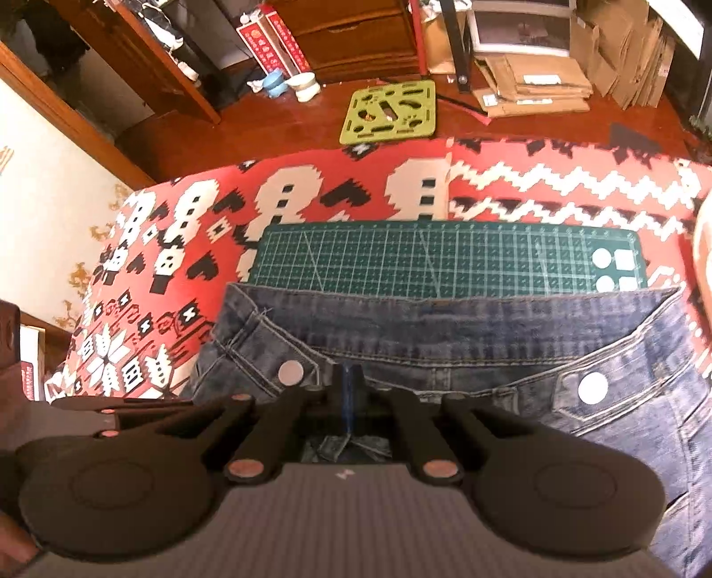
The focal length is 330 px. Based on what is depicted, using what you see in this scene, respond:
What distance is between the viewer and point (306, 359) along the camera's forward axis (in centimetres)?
20.7

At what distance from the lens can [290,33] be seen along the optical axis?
107.1 centimetres

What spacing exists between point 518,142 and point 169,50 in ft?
4.971

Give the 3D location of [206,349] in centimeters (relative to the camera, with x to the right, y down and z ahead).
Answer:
(-10.6, 4.5, 23.8)

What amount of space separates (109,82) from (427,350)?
2.829m

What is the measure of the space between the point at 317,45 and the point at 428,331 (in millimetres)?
1340

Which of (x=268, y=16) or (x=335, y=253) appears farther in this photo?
(x=268, y=16)

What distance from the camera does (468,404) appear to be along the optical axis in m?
0.086

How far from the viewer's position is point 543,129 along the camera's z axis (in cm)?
78.6

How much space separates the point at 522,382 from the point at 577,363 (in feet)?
0.115

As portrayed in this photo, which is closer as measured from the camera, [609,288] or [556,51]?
[609,288]

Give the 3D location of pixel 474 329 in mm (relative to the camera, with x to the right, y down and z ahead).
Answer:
(75, 22, 180)

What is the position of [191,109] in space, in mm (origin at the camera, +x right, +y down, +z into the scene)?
(-843, -1011, 1490)

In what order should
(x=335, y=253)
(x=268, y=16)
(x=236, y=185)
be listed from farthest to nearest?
(x=268, y=16)
(x=236, y=185)
(x=335, y=253)

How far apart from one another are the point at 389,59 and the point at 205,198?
42.58 inches

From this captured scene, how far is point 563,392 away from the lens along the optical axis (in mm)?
142

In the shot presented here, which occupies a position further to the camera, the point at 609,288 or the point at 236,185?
the point at 236,185

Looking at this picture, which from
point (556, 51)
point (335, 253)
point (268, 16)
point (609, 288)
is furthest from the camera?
point (268, 16)

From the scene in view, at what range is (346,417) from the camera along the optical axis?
0.092 m

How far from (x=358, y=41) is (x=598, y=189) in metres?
1.190

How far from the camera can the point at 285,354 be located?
0.695 ft

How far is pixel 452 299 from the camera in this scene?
19.3 cm

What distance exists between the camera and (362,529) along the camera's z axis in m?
0.039
